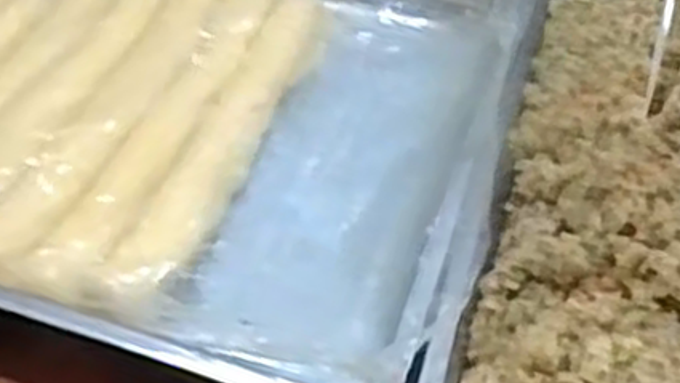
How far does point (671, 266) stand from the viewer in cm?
56.2

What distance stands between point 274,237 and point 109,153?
121 millimetres

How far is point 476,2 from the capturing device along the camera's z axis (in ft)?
2.604

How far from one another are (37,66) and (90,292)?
21.4 centimetres

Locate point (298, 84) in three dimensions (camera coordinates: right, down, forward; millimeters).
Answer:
(-29, -74, 762)

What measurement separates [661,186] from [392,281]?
152 millimetres

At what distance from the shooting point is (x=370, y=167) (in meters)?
0.698

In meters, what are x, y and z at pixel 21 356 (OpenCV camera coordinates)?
(-0.183, 0.095, 0.636)

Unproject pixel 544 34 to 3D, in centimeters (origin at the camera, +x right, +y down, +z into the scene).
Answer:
(14.5, -11.2, 79.9)

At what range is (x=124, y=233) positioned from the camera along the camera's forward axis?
0.647m

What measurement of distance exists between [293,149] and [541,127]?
158mm

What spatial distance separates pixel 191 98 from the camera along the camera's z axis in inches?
29.09

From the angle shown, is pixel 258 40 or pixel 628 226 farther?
pixel 258 40

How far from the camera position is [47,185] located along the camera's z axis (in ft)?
2.191

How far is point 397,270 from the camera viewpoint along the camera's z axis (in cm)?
62.2

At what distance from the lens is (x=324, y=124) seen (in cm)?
73.7

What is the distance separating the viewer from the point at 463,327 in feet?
1.957

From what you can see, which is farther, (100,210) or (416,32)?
(416,32)

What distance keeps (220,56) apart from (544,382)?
0.339 m

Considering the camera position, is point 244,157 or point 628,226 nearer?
point 628,226

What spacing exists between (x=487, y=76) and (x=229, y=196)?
18.1cm
